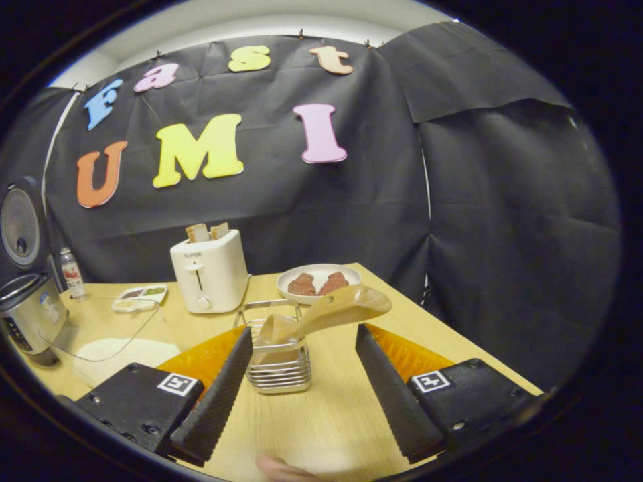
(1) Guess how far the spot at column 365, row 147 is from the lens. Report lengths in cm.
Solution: Somewhere near 75.7 cm.
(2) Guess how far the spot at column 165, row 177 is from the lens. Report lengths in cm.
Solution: Somewhere near 61.1 cm.
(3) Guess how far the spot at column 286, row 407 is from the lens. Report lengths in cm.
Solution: Somewhere near 16.7 cm.
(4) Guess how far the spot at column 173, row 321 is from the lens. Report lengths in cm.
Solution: Somewhere near 33.9 cm.
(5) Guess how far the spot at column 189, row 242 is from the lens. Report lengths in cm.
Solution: Somewhere near 42.1 cm.
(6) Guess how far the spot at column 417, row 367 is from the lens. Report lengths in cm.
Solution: Somewhere near 8.4 cm.
